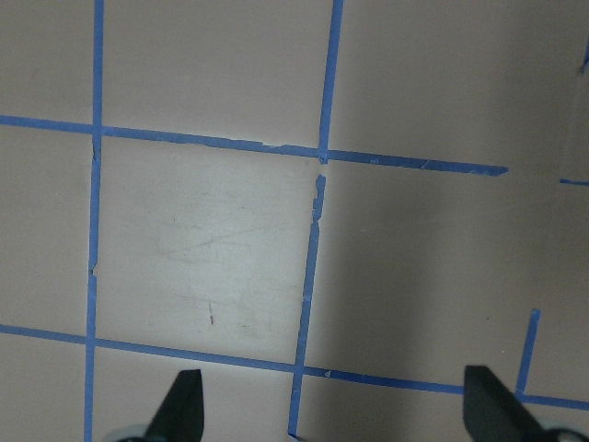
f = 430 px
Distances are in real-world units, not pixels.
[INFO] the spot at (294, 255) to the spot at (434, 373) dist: 20 cm.
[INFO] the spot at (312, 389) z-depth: 48 cm.
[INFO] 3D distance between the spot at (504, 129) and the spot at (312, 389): 34 cm.
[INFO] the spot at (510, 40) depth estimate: 41 cm.
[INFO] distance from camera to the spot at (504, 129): 42 cm.
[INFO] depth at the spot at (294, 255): 45 cm.
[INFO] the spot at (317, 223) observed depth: 45 cm.
